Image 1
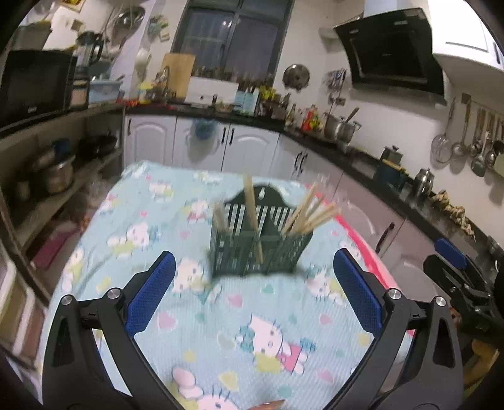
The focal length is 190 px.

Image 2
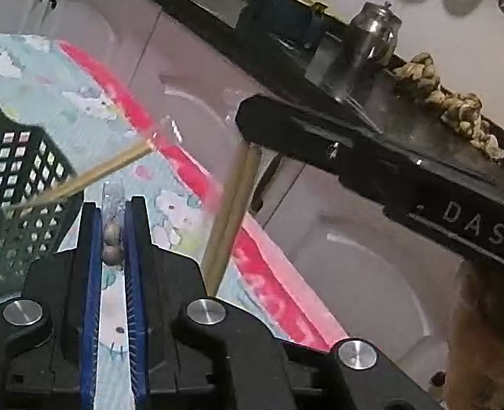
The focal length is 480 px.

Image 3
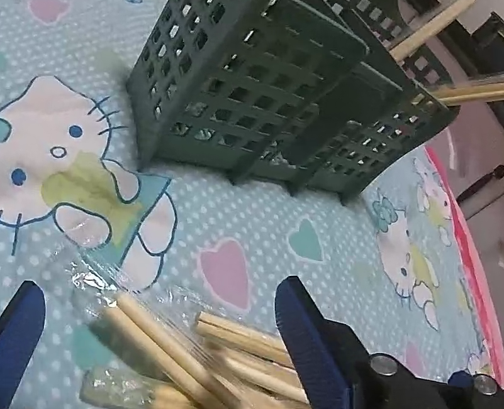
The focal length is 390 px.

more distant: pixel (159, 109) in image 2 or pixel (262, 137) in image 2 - pixel (159, 109) in image 2
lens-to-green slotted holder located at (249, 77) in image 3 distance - 15.9 centimetres
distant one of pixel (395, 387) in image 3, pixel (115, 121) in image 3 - pixel (115, 121) in image 3
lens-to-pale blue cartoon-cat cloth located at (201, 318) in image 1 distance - 25.5 centimetres
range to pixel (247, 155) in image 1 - 154.6 centimetres
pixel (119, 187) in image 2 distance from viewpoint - 54.3 centimetres
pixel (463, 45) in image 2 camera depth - 103.6 centimetres
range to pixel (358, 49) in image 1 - 96.9 centimetres
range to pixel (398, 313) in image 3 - 26.2 centimetres
